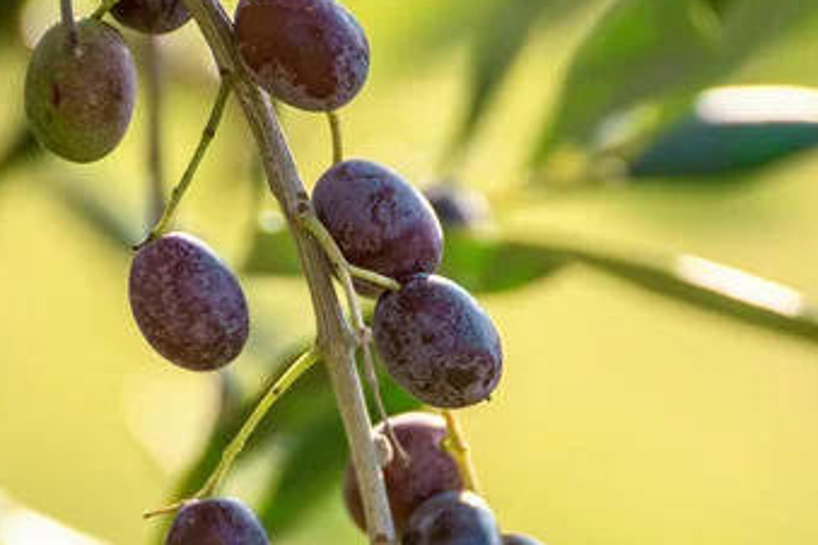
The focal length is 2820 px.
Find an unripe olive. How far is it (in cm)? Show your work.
Location: (80, 90)
Endpoints: (78, 162), (85, 20)
Size in pixels = √((85 - 78)² + (162 - 20)²) = 142 px
Real size ≈ 1.9 cm
Distance = focal length × real size / size in pixels = 2820 × 1.9 / 142 = 37.7 cm
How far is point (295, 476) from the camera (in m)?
0.567
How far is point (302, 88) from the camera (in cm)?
36.6
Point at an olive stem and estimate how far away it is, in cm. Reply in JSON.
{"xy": [336, 370], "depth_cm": 36.8}
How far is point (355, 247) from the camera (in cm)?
37.3
